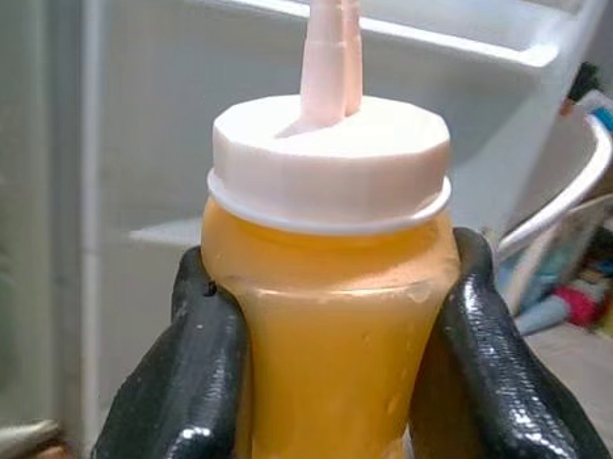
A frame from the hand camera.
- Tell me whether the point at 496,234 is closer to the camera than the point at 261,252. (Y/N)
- N
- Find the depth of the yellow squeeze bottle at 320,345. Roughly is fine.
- 3 in
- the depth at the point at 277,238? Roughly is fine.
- 3 in
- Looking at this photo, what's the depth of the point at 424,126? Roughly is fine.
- 3 in
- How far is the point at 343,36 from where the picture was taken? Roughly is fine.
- 3 in
